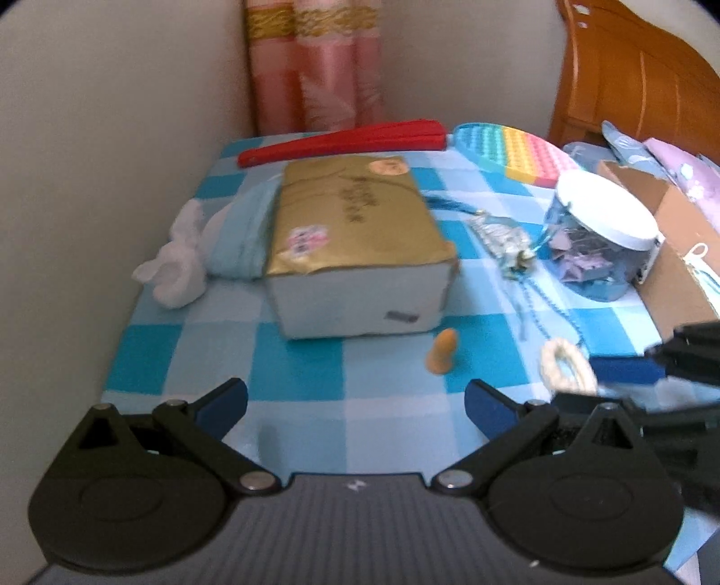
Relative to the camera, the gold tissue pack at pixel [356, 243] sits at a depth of 6.8 inches.
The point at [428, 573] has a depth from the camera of 1.4 inches.
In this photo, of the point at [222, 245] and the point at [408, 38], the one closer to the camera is the point at [222, 245].
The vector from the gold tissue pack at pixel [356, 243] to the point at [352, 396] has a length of 3.3 inches.
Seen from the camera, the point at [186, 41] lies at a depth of 9.8 inches.
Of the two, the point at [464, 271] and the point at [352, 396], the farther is the point at [464, 271].
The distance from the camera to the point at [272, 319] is 8.5 inches.
